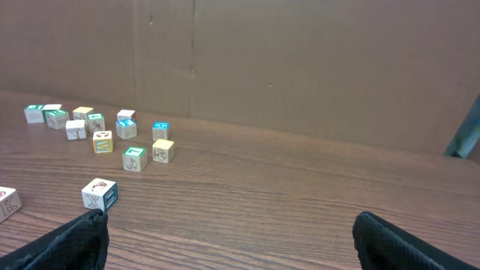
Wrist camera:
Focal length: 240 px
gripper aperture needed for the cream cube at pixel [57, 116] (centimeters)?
4.2 cm
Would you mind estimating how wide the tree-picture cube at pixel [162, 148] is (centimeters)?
3.7 cm
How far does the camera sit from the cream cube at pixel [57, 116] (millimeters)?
496 mm
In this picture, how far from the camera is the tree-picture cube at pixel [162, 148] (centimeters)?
43.2 cm
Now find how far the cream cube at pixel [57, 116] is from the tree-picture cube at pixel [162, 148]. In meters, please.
0.254 m
